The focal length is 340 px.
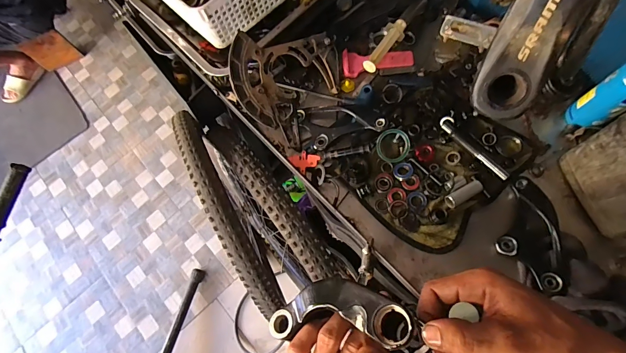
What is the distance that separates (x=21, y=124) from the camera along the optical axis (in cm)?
159.3

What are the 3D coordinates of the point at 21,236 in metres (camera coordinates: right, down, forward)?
(-1.250, 0.258, 1.445)

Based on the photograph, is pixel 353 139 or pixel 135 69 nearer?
pixel 353 139

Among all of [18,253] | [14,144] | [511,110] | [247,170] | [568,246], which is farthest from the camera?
[14,144]

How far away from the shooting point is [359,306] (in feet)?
0.799

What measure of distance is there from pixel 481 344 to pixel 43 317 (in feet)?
5.572

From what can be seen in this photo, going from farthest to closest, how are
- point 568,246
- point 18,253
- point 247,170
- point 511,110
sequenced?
point 18,253 > point 247,170 > point 568,246 > point 511,110

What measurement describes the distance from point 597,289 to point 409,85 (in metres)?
0.380

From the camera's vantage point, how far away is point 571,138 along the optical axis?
1.682 feet

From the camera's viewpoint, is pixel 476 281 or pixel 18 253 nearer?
pixel 476 281

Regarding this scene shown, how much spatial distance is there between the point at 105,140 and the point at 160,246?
0.589m

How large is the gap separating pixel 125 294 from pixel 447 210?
1.349m

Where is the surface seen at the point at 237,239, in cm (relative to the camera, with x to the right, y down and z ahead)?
(-16.3, 13.7, 72.9)

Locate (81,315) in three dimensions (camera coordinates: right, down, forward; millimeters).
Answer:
(-924, 557, 1345)

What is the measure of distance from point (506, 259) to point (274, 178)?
18.28 inches

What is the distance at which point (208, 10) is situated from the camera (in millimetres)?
459

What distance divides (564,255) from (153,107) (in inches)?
65.78

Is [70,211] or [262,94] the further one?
[70,211]

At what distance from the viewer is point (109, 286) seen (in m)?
1.369

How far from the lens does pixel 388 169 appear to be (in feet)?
1.740

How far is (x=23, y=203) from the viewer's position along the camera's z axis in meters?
1.490

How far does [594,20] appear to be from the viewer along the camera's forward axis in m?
0.226

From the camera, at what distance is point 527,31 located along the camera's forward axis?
0.767 feet
